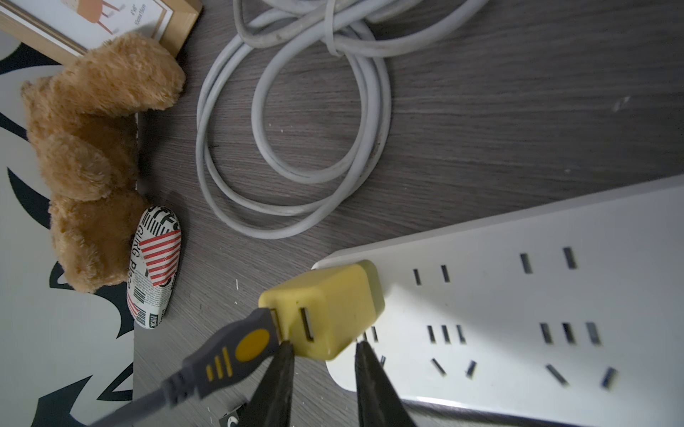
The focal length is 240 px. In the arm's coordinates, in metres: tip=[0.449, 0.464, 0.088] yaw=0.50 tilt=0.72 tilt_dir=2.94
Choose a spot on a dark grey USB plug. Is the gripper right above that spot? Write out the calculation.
Dark grey USB plug: pixel (229, 355)
Where the gripper would land: (331, 352)
Gap right in the image ≈ -0.021 m
Gap up in the image ≈ 0.006 m
Image right, in the arm's axes = (cos(yaw), sin(yaw)) = (cos(0.50), sin(0.50)) = (0.878, 0.479)
Image up, in the arm's axes = (-sin(yaw), cos(yaw)) = (-0.479, 0.878)
Move = gap right · image right + gap up · image up = -0.021 · (0.878, 0.479) + 0.006 · (-0.479, 0.878) = (-0.021, -0.005) m
Target = tip + move = (0.449, 0.464) + (-0.021, -0.005) = (0.428, 0.459) m
Distance to move = √((-0.021)² + (-0.005)²) = 0.022 m
Lined up (within 0.02 m)? 0.022 ≥ 0.02, so no
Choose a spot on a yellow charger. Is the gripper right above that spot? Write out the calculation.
Yellow charger: pixel (325, 307)
Where the gripper would land: (331, 352)
Gap right in the image ≈ 0.002 m
Gap up in the image ≈ 0.019 m
Image right, in the arm's axes = (cos(yaw), sin(yaw)) = (cos(0.50), sin(0.50)) = (0.878, 0.479)
Image up, in the arm's axes = (-sin(yaw), cos(yaw)) = (-0.479, 0.878)
Move = gap right · image right + gap up · image up = 0.002 · (0.878, 0.479) + 0.019 · (-0.479, 0.878) = (-0.007, 0.018) m
Target = tip + move = (0.449, 0.464) + (-0.007, 0.018) = (0.442, 0.482) m
Distance to move = √((-0.007)² + 0.018²) = 0.019 m
Lined up (within 0.02 m)? 0.019 < 0.02, so yes
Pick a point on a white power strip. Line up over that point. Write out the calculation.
White power strip: pixel (518, 295)
Where the gripper would land: (331, 352)
Gap right in the image ≈ 0.062 m
Gap up in the image ≈ 0.021 m
Image right, in the arm's axes = (cos(yaw), sin(yaw)) = (cos(0.50), sin(0.50)) = (0.878, 0.479)
Image up, in the arm's axes = (-sin(yaw), cos(yaw)) = (-0.479, 0.878)
Move = gap right · image right + gap up · image up = 0.062 · (0.878, 0.479) + 0.021 · (-0.479, 0.878) = (0.044, 0.048) m
Target = tip + move = (0.449, 0.464) + (0.044, 0.048) = (0.493, 0.512) m
Distance to move = √(0.044² + 0.048²) = 0.065 m
Lined up to begin with (within 0.02 m)? 0.065 ≥ 0.02, so no
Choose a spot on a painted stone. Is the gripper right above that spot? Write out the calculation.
Painted stone: pixel (155, 266)
Where the gripper would land: (331, 352)
Gap right in the image ≈ -0.260 m
Gap up in the image ≈ -0.008 m, after correcting for the viewing angle (in raw pixels, the point is above the landing spot)
Image right, in the arm's axes = (cos(yaw), sin(yaw)) = (cos(0.50), sin(0.50)) = (0.878, 0.479)
Image up, in the arm's axes = (-sin(yaw), cos(yaw)) = (-0.479, 0.878)
Move = gap right · image right + gap up · image up = -0.260 · (0.878, 0.479) + (-0.008) · (-0.479, 0.878) = (-0.224, -0.132) m
Target = tip + move = (0.449, 0.464) + (-0.224, -0.132) = (0.225, 0.332) m
Distance to move = √((-0.224)² + (-0.132)²) = 0.260 m
Lined up (within 0.02 m)? 0.260 ≥ 0.02, so no
